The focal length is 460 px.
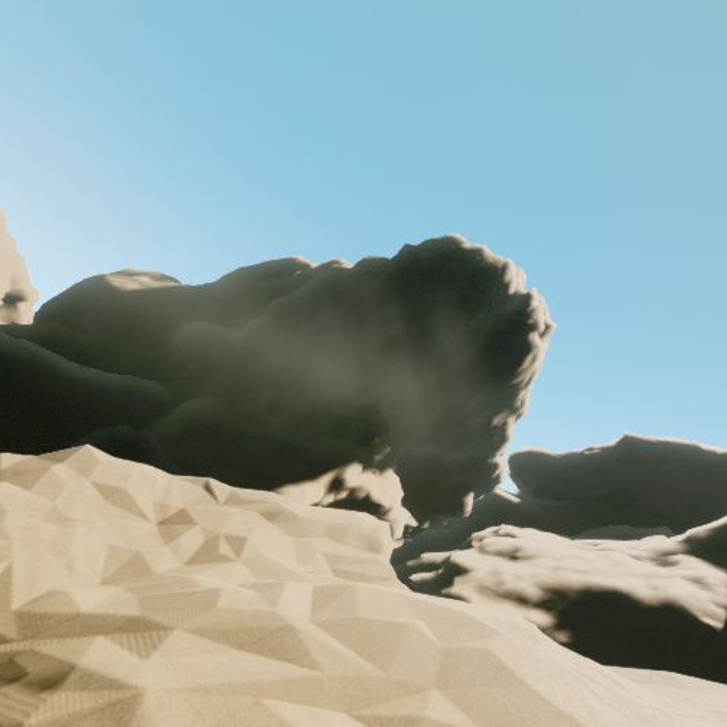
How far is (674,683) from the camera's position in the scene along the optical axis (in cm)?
353

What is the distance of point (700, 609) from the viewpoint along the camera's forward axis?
20.0 m

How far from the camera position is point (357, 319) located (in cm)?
3023

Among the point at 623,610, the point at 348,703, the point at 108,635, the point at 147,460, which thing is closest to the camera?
the point at 348,703

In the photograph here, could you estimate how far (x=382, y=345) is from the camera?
2945 cm

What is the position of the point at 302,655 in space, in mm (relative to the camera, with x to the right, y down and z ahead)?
(-340, 1632, 2497)

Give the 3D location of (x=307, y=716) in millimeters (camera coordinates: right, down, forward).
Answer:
(-255, 1630, 2052)

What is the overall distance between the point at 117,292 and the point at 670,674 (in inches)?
1698

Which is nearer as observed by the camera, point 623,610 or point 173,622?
point 173,622

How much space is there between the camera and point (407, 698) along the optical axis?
2.29 metres

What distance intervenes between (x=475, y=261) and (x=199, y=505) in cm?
3169

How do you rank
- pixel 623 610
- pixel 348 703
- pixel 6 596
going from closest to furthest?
pixel 348 703 < pixel 6 596 < pixel 623 610

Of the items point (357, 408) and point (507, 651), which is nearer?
point (507, 651)

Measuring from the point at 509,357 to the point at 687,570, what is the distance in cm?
1660

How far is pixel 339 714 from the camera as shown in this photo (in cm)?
213

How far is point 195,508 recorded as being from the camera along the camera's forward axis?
4689mm

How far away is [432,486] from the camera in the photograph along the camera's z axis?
3793 centimetres

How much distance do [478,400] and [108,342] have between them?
29.4m

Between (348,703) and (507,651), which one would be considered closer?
(348,703)

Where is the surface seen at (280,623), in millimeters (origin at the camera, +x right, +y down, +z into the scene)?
(-503, 1592, 2743)

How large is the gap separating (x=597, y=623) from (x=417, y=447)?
18215 mm

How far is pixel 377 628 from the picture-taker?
283 cm

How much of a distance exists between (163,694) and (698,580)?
28883mm
